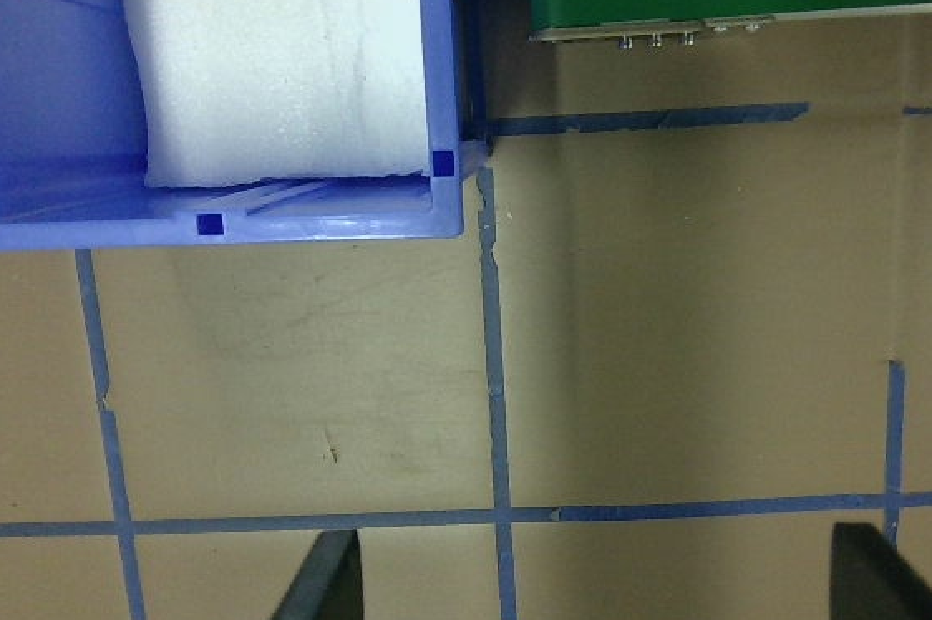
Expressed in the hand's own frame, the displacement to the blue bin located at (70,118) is 23 cm left, 11 cm up and 21 cm forward.
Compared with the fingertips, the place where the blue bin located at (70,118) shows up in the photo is higher.
